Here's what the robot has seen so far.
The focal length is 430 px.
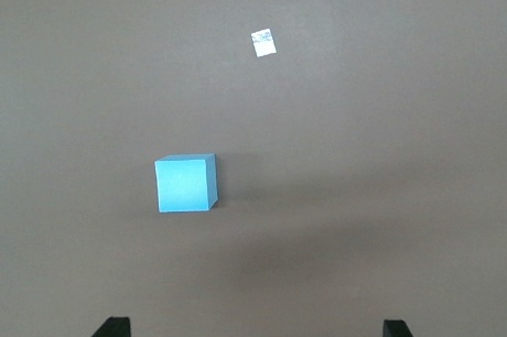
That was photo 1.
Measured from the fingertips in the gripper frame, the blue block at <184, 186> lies 10.7 centimeters to the left, 1.0 centimeters up and 33.1 centimeters forward.
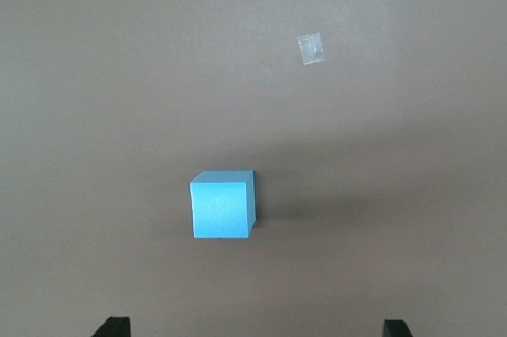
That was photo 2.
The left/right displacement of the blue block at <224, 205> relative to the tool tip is 5.4 centimeters to the left.
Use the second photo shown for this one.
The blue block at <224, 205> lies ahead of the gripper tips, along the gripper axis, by 28.5 centimeters.
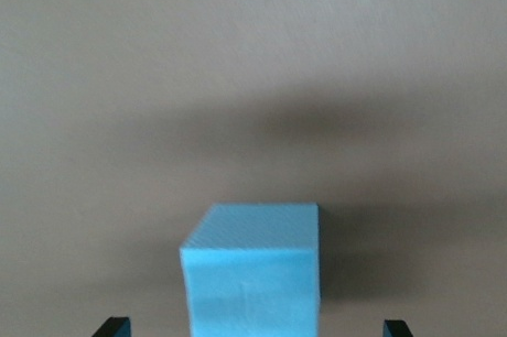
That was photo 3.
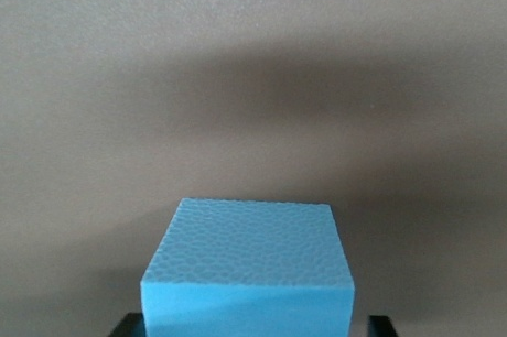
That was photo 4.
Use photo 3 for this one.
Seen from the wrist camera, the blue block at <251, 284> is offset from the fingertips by 0.4 centimeters to the left.
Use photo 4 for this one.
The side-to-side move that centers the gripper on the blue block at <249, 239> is 0.1 centimeters to the left.
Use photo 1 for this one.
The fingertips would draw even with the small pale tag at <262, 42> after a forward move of 37.7 centimeters.
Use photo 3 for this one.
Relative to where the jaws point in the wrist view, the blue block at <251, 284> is 0.9 centimeters up.
